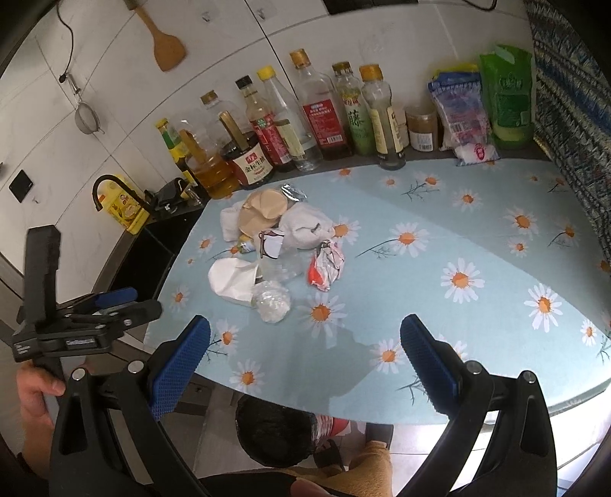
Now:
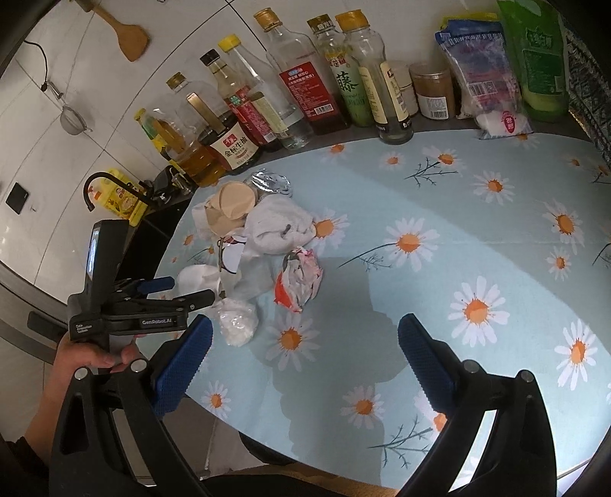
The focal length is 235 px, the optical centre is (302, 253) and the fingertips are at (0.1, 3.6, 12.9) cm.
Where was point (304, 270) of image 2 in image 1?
[334, 256]
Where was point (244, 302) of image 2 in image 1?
[280, 284]
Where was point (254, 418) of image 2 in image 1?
[289, 386]
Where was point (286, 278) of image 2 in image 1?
[319, 262]
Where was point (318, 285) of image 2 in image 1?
[342, 269]
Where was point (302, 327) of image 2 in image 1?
[330, 302]
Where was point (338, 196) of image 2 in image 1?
[349, 207]
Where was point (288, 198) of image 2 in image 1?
[313, 205]
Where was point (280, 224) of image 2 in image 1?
[312, 222]
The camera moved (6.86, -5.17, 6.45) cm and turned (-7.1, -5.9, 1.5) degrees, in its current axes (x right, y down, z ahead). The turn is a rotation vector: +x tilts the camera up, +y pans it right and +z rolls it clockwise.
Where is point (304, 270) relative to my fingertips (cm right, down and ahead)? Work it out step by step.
Same point in image 1: (334, 256)
Lens distortion: small
Without the rotation = (334, 256) rotated by (7.1, 5.9, -1.5) degrees = (359, 225)
Shift in x = 359 − 304 = 55 px
Pixels from centre = 359 − 302 = 57 px
Depth = (focal length × move right − pixels from centre × move ahead) / shift = (235 × 6.86 − 57 × 6.45) / 55 = (1612.1 − 367.65) / 55 = 1244.45 / 55 = 22.6 cm
Right of the camera = (x − centre x) × depth / focal length = (304 − 302) × 22.6 / 235 = 0.2 cm
Down from the camera = (y − centre y) × depth / focal length = (270 − 253) × 22.6 / 235 = 1.6 cm
Offset = (right, down, depth) − fingertips = (0.2, 1.6, 22.6) − (0.1, 3.6, 12.9) = (0.1, -2.0, 9.7) cm
Would closing now pinch that exact spot? no
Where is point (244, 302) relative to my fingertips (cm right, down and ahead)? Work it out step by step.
Same point in image 1: (280, 284)
Lens distortion: small
Without the rotation = (280, 284) rotated by (7.1, 5.9, -1.5) degrees = (305, 255)
Shift in x = 305 − 244 = 61 px
Pixels from centre = 305 − 302 = 3 px
Depth = (focal length × move right − pixels from centre × move ahead) / shift = (235 × 6.86 − 3 × 6.45) / 61 = (1612.1 − 19.35) / 61 = 1592.75 / 61 = 26.1 cm
Right of the camera ≈ -6.7 cm
Down from the camera ≈ 5.6 cm
Offset = (right, down, depth) − fingertips = (-6.7, 5.6, 26.1) − (0.1, 3.6, 12.9) = (-6.8, 2.0, 13.2) cm
Would closing now pinch that exact spot? no
